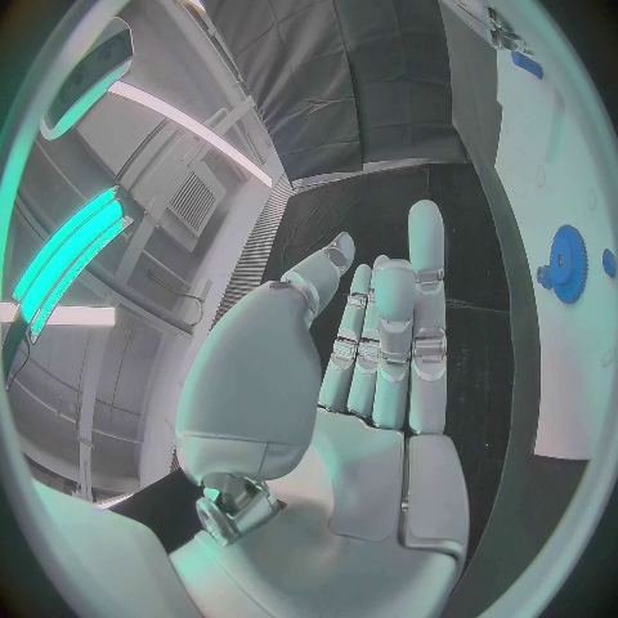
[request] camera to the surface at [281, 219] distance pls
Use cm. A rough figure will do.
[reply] It's about 125 cm away.
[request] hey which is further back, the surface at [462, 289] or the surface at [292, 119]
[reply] The surface at [292, 119], it's more distant.
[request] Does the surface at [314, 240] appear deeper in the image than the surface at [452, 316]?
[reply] Yep
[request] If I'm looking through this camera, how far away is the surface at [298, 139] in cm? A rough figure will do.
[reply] Roughly 105 cm.
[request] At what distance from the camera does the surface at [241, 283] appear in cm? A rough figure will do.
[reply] Estimated at 120 cm.
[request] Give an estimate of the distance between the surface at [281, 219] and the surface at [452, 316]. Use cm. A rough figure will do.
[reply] Roughly 120 cm.
